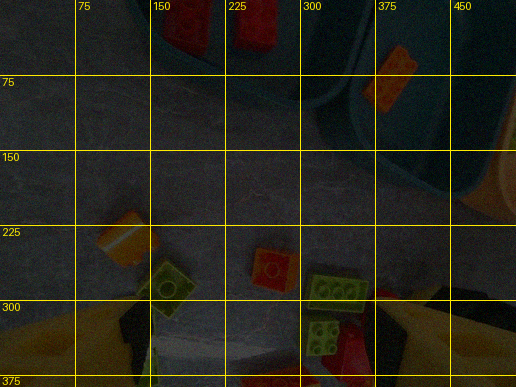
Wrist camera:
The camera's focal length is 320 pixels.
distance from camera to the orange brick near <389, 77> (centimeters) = 31
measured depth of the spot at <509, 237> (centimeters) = 40
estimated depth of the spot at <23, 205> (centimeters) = 22
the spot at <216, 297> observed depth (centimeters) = 27
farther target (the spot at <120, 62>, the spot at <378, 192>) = spot at <378, 192>
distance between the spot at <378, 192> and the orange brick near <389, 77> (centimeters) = 11
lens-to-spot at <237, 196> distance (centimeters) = 27
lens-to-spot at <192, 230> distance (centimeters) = 26
